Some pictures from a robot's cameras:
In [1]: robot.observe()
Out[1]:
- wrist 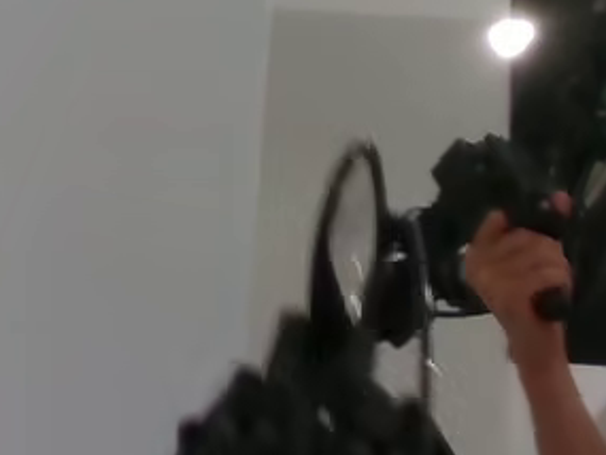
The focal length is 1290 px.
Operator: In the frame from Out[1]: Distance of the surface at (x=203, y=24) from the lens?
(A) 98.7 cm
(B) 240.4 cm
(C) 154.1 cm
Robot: (A)
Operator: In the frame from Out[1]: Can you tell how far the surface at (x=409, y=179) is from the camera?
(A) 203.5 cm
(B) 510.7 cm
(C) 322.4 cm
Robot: (A)
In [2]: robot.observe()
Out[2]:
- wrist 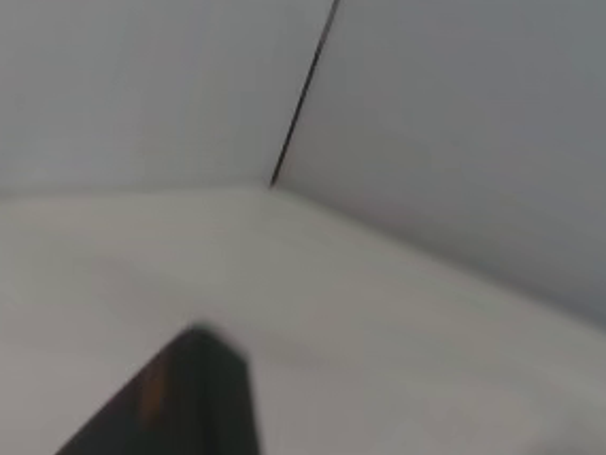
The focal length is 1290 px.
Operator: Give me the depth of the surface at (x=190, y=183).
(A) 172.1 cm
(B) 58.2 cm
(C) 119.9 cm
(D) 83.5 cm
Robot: (D)
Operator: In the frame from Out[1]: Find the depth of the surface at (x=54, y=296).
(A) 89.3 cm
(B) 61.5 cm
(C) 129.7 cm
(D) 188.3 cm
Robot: (A)
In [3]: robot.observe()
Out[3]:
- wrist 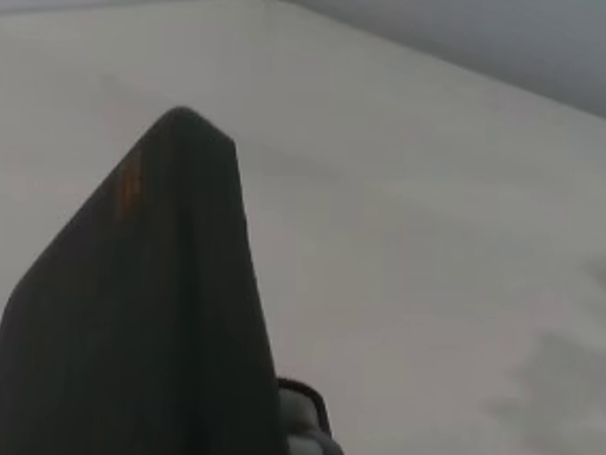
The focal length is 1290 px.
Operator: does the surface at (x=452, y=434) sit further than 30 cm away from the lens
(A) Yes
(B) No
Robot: (A)
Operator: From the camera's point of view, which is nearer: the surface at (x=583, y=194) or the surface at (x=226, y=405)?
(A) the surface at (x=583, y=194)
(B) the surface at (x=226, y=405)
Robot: (B)
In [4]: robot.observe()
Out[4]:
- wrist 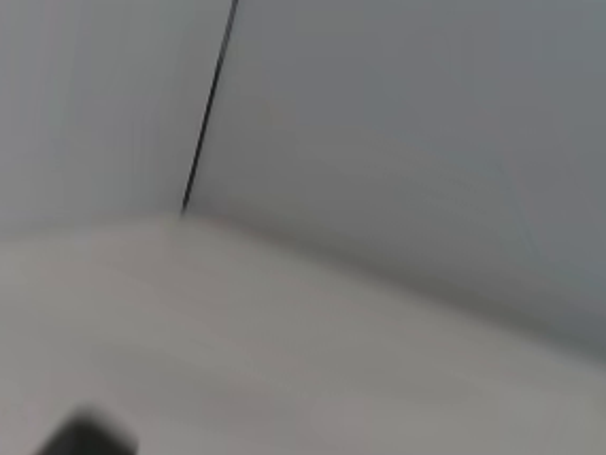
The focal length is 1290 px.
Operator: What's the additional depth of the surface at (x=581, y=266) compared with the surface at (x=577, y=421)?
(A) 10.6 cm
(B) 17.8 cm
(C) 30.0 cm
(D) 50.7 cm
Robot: (B)
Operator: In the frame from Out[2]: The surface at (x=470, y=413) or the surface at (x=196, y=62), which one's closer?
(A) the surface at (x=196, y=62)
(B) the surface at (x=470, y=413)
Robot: (B)
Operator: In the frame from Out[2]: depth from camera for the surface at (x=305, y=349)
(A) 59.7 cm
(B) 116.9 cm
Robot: (A)
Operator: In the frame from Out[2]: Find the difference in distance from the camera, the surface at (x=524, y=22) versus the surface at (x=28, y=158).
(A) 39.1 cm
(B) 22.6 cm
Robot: (B)
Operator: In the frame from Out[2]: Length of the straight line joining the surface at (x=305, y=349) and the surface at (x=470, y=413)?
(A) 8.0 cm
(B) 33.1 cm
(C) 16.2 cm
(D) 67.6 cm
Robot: (A)
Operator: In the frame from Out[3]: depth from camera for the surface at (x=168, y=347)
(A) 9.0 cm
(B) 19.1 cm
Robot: (B)
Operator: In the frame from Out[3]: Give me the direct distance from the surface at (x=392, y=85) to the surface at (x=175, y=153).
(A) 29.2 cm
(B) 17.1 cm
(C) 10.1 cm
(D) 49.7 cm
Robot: (D)
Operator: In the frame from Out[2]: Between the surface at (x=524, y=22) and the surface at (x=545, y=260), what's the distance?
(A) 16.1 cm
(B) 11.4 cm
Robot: (A)
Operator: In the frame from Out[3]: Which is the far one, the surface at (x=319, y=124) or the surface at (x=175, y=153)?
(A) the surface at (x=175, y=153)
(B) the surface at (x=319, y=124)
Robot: (B)
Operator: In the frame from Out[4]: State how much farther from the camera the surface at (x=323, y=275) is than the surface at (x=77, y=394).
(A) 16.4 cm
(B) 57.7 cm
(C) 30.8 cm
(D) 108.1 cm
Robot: (C)
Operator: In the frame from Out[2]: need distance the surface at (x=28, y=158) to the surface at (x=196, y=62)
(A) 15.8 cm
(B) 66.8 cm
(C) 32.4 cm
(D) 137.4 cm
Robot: (A)
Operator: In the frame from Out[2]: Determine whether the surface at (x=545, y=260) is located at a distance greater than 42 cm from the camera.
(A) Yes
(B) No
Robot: (A)
